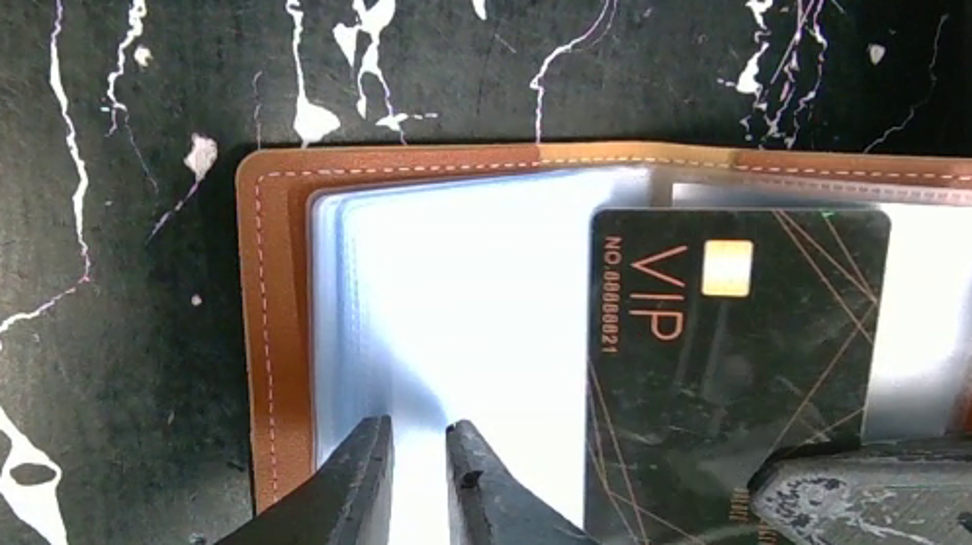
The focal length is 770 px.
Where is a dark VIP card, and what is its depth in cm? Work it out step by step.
Position in the image: (732, 321)
Endpoints: (589, 383), (865, 389)
Size in the image = √((865 - 589)² + (389 - 383)²) = 276 px
True size ≈ 5.4 cm
Distance = focal length · true size / size in the image = 770 · 5.4 / 276 = 15.1 cm
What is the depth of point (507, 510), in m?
0.096
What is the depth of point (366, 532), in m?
0.094
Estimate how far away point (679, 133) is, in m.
0.165
